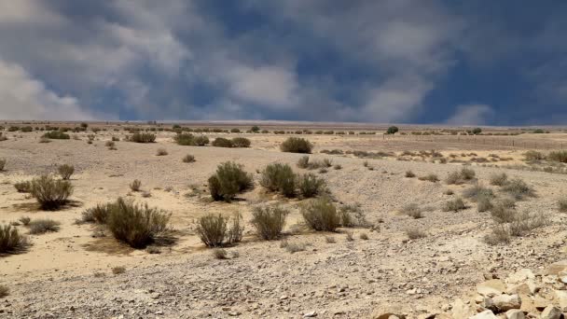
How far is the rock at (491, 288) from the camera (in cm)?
585.9
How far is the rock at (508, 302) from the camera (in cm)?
514.8
